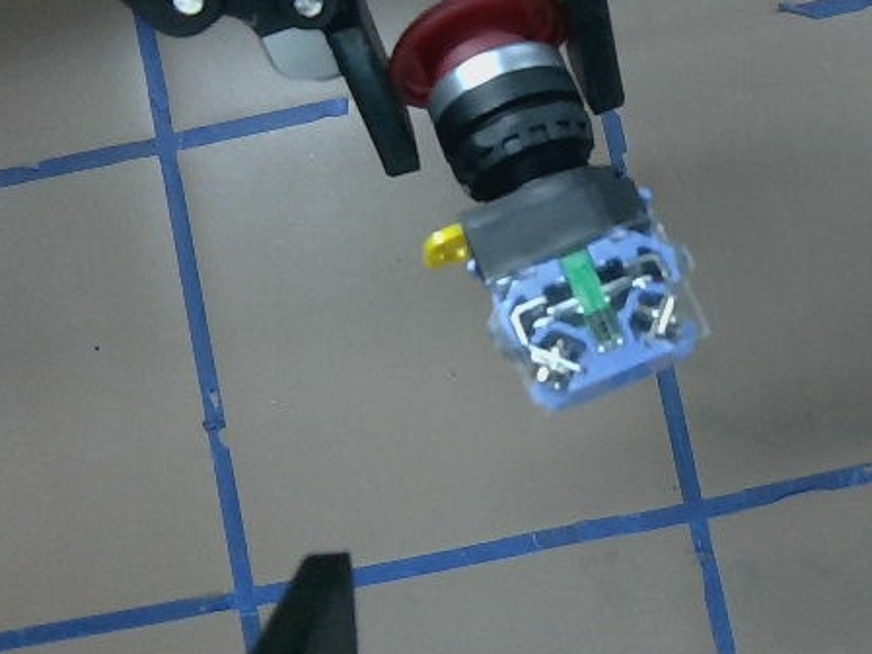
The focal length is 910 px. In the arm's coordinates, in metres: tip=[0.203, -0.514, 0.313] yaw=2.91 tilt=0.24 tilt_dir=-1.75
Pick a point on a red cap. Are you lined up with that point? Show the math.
Red cap: at (485, 18)
Where the gripper would land: (592, 430)
Offset right in the picture ~ -0.025 m
Offset up in the picture ~ 0.106 m
Picture right, in the arm's axes = (cos(yaw), sin(yaw)) = (cos(2.91), sin(2.91)) = (-0.973, 0.230)
Picture up, in the arm's axes = (-sin(yaw), cos(yaw)) = (-0.230, -0.973)
Move = offset right * picture right + offset up * picture up = -0.025 * (-0.973, 0.230) + 0.106 * (-0.230, -0.973) = (0.000, -0.109) m
Target = tip + move = (0.203, -0.514) + (0.000, -0.109) = (0.203, -0.623) m
Length of the move = sqrt(0.000**2 + (-0.109)**2) = 0.109 m
Lined up (within 0.02 m)? 0.109 >= 0.02, so no
